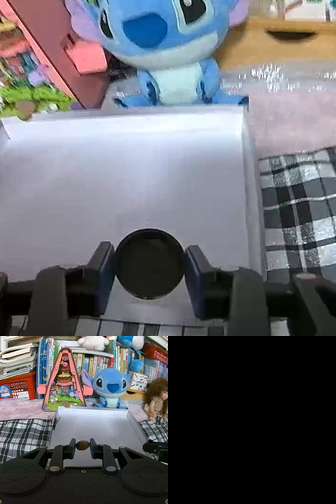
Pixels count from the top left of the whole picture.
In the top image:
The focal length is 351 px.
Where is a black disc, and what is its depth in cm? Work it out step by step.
Position in the image: (150, 263)
Edges: (150, 228), (150, 299)
Size in the image = 299 − 228 = 71 px
True size ≈ 3.1 cm
Depth = focal length × true size ÷ size in the image = 351 × 3.1 ÷ 71 = 15.3 cm
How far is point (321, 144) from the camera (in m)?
0.347
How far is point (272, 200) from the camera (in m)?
0.294
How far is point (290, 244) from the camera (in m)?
0.258
